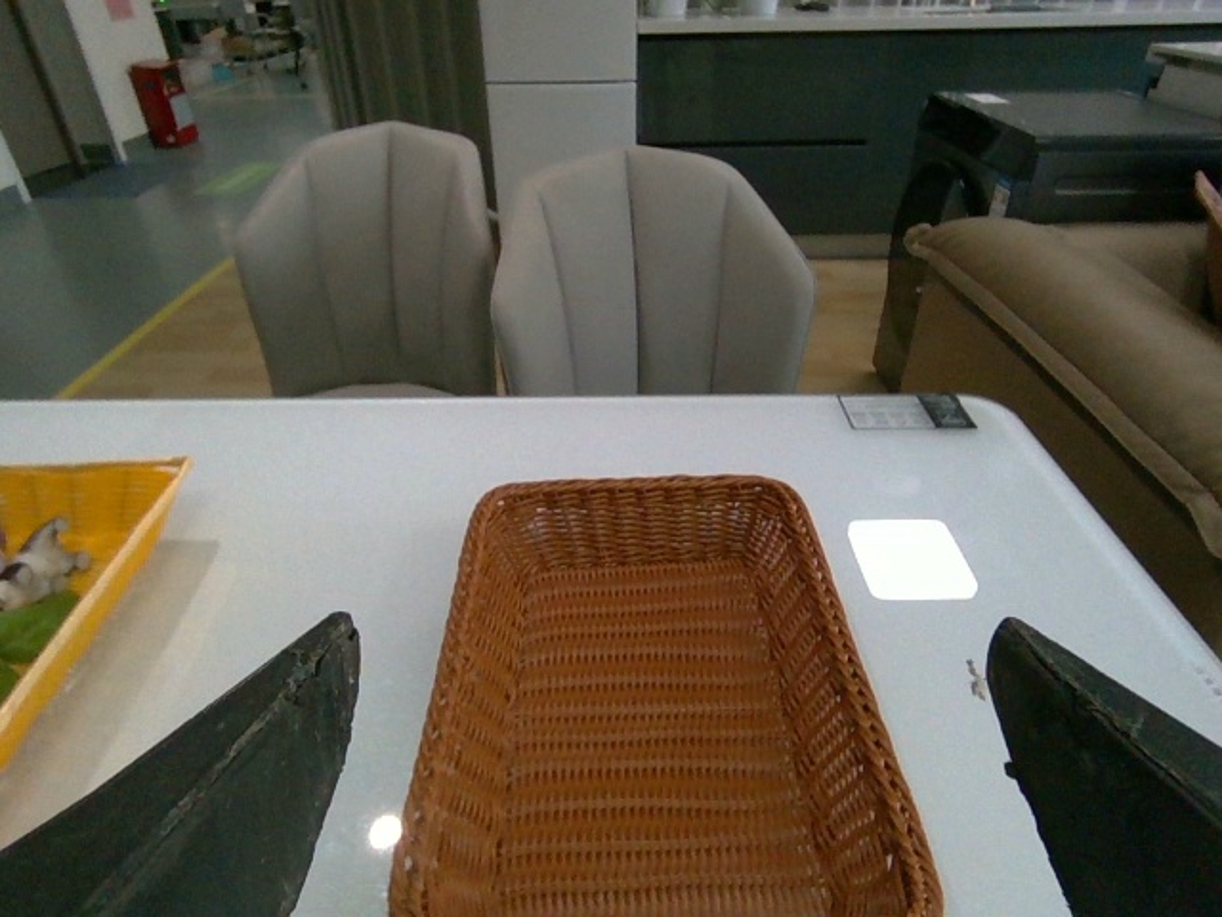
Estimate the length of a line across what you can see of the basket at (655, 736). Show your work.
Actual size ≈ 24.2 cm
Edge pixels: (432, 696), (871, 696)
Size in pixels = 871 − 432 = 439 px
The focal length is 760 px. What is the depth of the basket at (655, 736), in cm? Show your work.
Distance = focal length × actual size / size in pixels = 760 × 24.2 / 439 = 41.9 cm
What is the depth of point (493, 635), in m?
0.495
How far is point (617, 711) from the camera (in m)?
0.480
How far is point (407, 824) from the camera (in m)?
0.357
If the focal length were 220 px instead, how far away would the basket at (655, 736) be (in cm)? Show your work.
Distance = focal length × actual size / size in pixels = 220 × 24.2 / 439 = 12.1 cm
